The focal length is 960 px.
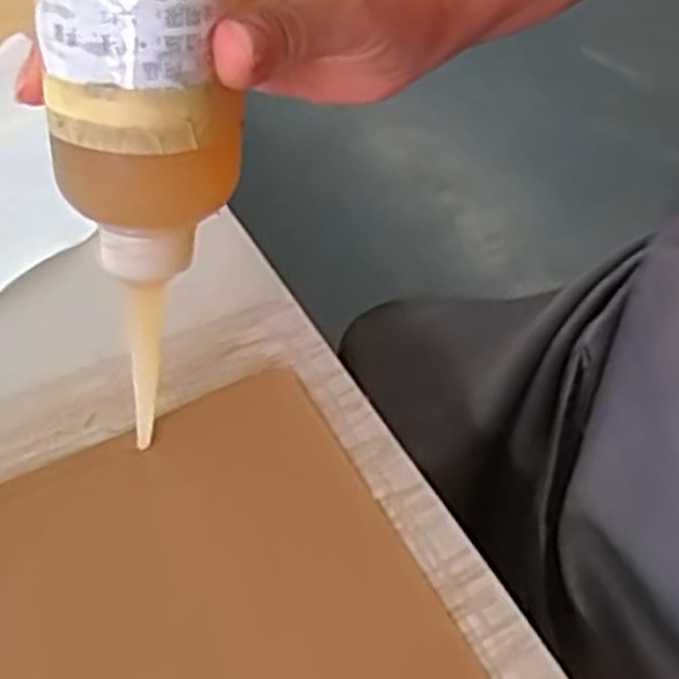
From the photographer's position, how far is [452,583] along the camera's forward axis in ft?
1.012

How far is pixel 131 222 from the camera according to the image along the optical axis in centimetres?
26.9

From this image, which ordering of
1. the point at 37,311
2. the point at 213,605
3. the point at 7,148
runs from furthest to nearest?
the point at 7,148 → the point at 37,311 → the point at 213,605

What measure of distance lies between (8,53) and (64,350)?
0.179m

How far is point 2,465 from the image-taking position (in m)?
0.323

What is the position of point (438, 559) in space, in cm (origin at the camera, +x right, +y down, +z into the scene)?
(2.8, 6.5, 31.2)

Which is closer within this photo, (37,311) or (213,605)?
(213,605)

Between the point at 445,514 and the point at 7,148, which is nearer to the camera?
the point at 445,514

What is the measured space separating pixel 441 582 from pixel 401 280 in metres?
1.071

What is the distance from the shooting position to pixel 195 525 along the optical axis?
31.8cm

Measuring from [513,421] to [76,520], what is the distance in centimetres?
20.1

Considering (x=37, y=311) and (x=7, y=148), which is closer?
(x=37, y=311)

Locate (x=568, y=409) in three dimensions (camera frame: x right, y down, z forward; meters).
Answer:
(0.087, 0.025, 0.399)

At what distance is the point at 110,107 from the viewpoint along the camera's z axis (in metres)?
0.245

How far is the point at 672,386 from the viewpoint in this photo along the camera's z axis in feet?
1.082

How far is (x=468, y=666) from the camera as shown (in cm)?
29.6

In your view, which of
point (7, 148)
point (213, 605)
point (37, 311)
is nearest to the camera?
point (213, 605)

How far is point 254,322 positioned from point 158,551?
9.1 cm

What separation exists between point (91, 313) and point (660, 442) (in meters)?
0.198

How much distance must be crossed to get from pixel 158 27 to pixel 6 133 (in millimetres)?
206

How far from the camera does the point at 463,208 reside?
137.3cm

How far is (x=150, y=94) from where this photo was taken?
242 mm

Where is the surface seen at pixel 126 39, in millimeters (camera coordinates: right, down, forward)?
(-54, -77, 234)
